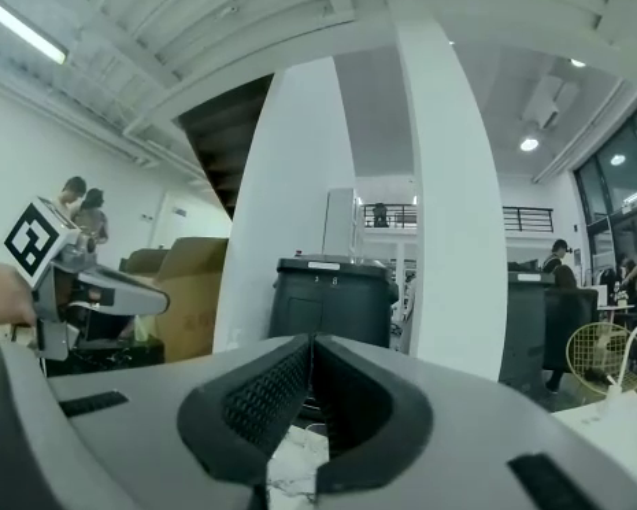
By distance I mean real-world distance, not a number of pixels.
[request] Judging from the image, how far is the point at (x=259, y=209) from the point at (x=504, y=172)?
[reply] Best guess: 6.926 m.
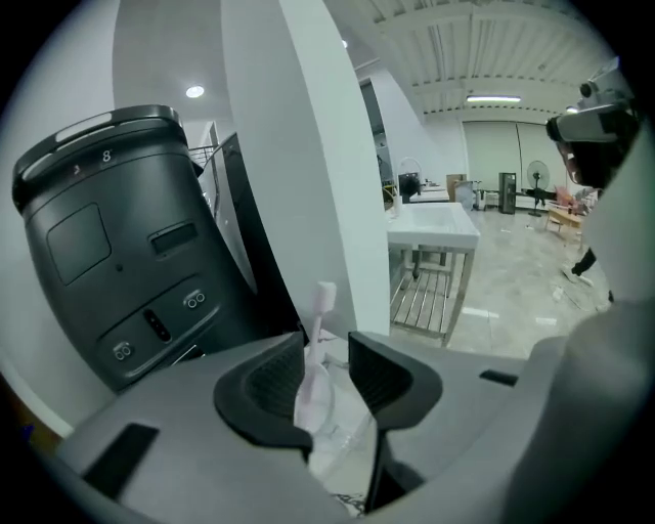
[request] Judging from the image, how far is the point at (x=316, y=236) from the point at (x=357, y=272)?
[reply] Best guess: 0.108 m.
